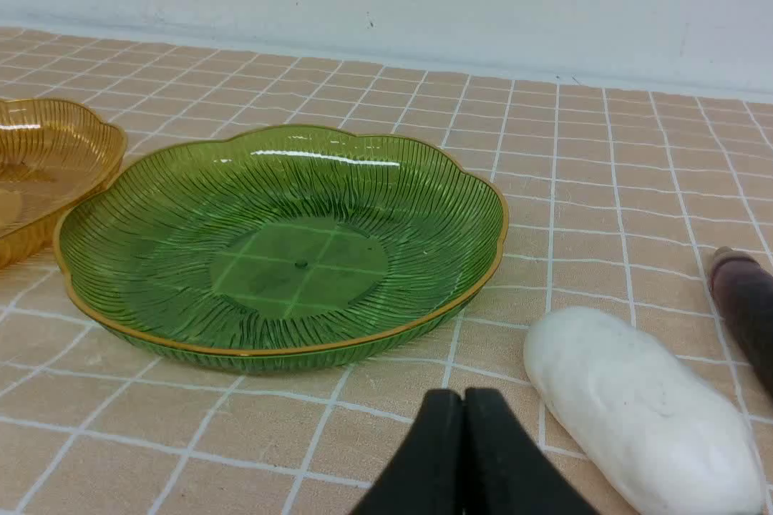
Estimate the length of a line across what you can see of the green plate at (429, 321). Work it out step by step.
Real size ≈ 23.9 cm
Edges: (64, 275), (507, 222)
Size in the image = √((507 - 64)² + (275 - 222)²) = 446 px
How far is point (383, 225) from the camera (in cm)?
45.0
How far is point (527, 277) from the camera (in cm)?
40.8
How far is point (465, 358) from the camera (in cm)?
33.9
